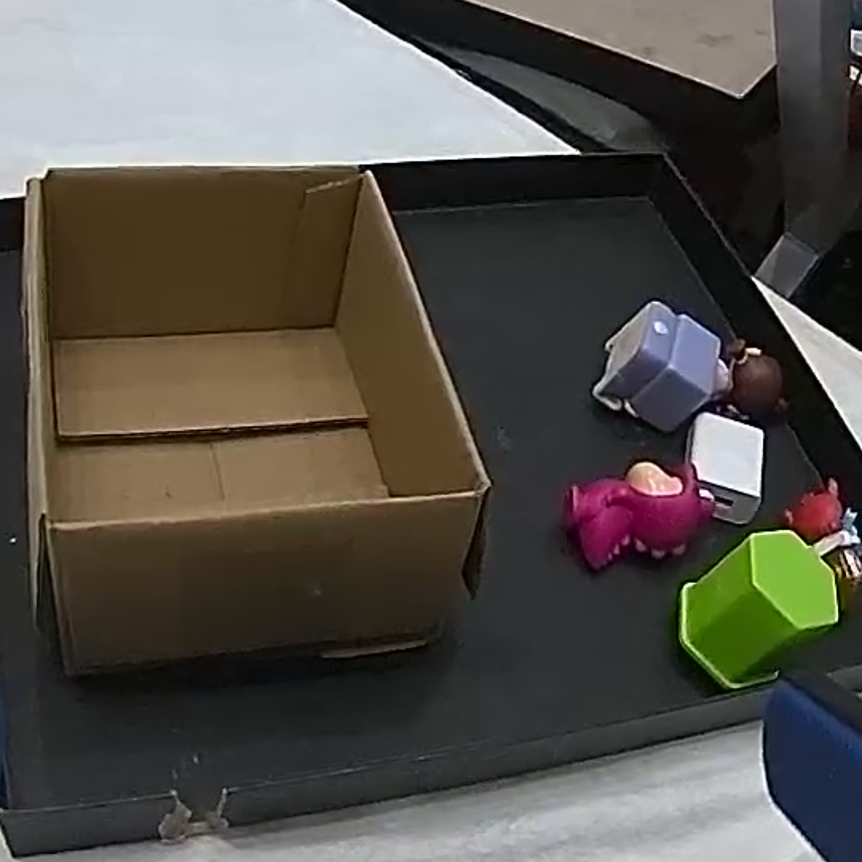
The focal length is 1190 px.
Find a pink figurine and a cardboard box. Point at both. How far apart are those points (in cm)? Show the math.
Pink figurine: pixel (642, 511), depth ≈ 49.5 cm
Cardboard box: pixel (253, 460), depth ≈ 50.3 cm
Offset across the image ≈ 16.7 cm
Depth offset = 50.3 - 49.5 = 0.8 cm
Straight-line distance = √(offset across the image² + depth offset²) = √(16.7² + 0.8²) = 16.7 cm
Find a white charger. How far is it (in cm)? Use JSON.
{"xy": [722, 446], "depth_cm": 53.9}
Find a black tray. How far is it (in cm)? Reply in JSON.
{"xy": [537, 251], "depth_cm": 64.7}
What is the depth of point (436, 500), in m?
0.387
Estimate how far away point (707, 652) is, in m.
0.460
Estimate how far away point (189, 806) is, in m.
0.380
